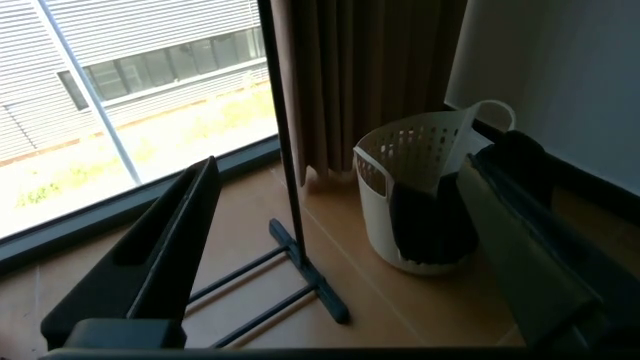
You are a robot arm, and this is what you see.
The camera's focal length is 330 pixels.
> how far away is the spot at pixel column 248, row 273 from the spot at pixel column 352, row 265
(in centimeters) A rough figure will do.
About 35 centimeters apart.
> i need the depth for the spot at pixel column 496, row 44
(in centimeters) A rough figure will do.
It's 117 centimeters away.
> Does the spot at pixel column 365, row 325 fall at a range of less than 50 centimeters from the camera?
No
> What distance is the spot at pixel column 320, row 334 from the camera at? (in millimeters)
Roughly 894 millimeters.
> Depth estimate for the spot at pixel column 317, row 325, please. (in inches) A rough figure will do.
About 36 inches.
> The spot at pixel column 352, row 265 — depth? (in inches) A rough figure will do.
It's roughly 40 inches from the lens.
